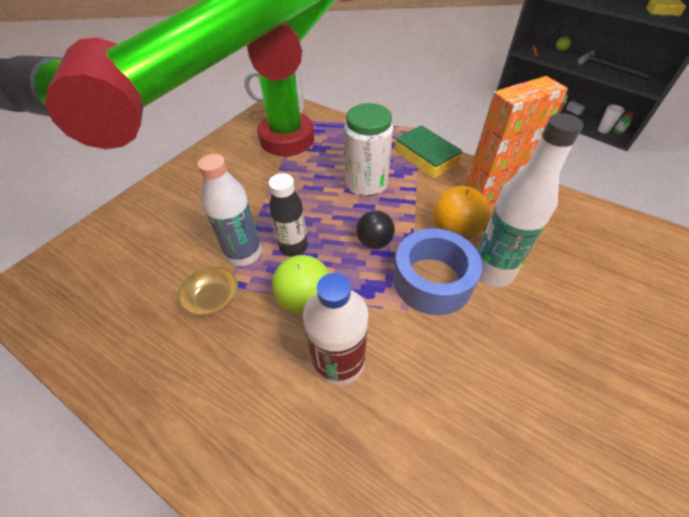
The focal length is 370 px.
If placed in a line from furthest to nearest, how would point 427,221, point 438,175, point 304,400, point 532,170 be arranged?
point 438,175, point 427,221, point 304,400, point 532,170

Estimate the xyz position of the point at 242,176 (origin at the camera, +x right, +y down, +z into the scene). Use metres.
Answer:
(-0.183, -0.148, 0.668)

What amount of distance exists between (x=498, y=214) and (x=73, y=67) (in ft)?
1.532

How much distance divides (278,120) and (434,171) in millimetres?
291

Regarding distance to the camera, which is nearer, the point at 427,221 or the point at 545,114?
the point at 545,114

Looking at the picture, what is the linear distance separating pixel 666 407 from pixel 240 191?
1.791 feet

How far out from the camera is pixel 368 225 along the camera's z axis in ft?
1.695

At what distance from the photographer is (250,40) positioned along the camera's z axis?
1.552 feet

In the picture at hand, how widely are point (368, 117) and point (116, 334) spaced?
44.8cm

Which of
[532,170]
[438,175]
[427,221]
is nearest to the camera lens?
[532,170]

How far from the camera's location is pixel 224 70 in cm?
230.0

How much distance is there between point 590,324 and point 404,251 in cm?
25.3

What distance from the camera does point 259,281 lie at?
523 millimetres

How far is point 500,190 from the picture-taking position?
591mm

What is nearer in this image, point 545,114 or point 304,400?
point 304,400

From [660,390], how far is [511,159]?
0.338 meters

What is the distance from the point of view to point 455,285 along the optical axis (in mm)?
456

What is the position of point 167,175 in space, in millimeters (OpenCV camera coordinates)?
(-320, -151, 673)

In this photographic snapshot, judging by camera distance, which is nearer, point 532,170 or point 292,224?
point 532,170

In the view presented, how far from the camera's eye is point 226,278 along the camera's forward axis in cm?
51.4

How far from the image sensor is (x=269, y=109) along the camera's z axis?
65.3cm

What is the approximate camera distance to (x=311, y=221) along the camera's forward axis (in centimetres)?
59.5

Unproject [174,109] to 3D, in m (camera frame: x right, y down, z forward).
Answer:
(-0.922, -0.811, 2.026)
